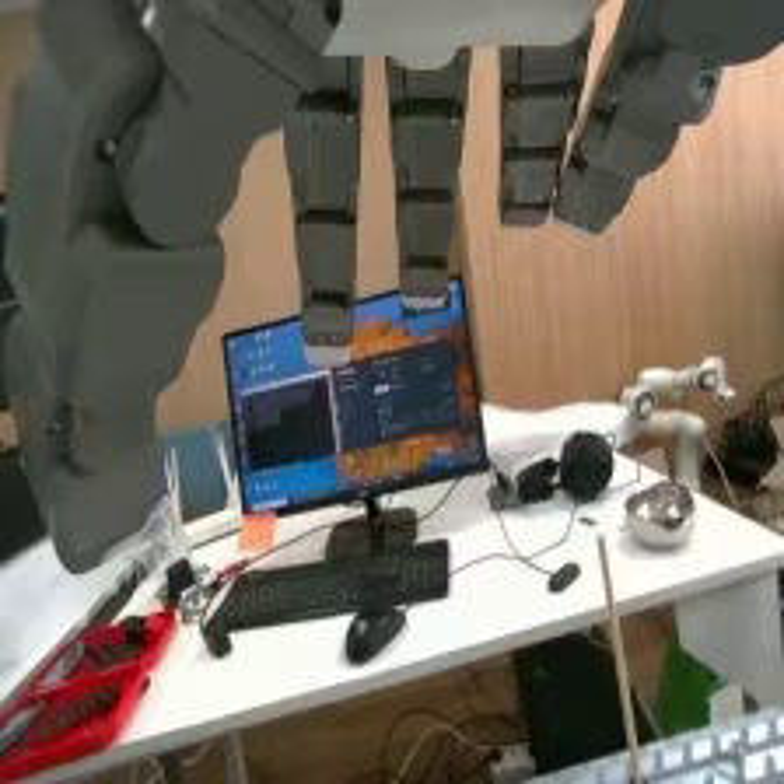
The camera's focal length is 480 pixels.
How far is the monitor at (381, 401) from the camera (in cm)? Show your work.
Real span ≈ 53.9 cm
Edge pixels: (234, 424), (476, 387)
Span in pixels = √((476 − 234)² + (424 − 387)²) = 245 px
Distance from the camera = focal length × real span ÷ span in pixels = 480 × 53.9 ÷ 245 = 105.6 cm
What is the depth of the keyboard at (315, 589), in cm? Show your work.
Real span ≈ 42.8 cm
Edge pixels: (223, 605), (447, 568)
Span in pixels = √((447 − 223)² + (605 − 568)²) = 227 px
Distance from the camera = focal length × real span ÷ span in pixels = 480 × 42.8 ÷ 227 = 90.5 cm
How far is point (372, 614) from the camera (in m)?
0.743
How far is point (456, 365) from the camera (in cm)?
103.3
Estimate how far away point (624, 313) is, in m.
2.592
